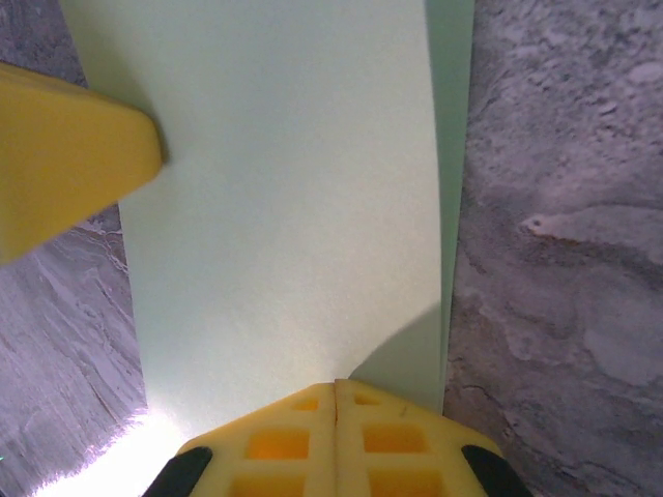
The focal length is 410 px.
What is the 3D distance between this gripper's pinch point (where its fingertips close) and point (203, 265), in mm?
48

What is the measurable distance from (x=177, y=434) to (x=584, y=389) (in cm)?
12.7

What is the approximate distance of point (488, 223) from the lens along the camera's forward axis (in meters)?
0.066

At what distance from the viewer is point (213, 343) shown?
111 mm

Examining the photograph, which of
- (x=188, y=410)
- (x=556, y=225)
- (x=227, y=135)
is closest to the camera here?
(x=556, y=225)

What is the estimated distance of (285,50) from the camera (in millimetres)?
73

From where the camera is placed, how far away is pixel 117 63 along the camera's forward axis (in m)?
0.098

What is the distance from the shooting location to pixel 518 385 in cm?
7.1

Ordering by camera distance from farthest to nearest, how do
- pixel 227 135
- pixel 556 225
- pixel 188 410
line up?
pixel 188 410 → pixel 227 135 → pixel 556 225

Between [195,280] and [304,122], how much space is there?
0.180ft

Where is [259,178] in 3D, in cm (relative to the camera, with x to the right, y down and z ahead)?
(-1.6, -1.5, 8.6)

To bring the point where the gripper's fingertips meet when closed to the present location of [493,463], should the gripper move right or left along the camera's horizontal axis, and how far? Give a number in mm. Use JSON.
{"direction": "right", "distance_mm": 22}

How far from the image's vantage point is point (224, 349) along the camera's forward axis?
0.109 m

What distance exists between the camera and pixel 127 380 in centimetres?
15.0

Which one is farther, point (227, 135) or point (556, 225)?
point (227, 135)

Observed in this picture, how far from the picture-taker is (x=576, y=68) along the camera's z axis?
0.055 metres

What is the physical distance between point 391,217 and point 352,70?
1.03 inches

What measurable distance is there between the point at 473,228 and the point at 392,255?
15 millimetres

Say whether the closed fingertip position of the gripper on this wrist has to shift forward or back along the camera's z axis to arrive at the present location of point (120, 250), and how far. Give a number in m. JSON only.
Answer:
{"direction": "forward", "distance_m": 0.035}

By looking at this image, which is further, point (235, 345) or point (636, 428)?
point (235, 345)

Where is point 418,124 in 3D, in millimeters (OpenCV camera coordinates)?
(14, -20, 66)

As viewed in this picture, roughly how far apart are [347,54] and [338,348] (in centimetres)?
5.8

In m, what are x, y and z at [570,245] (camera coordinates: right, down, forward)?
(0.036, 0.000, 0.061)

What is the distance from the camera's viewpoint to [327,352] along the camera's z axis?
8.9 centimetres

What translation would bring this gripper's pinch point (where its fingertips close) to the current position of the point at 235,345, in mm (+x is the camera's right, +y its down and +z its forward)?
(-26, -10, 12)

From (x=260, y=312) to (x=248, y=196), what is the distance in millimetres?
28

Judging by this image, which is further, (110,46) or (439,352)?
(110,46)
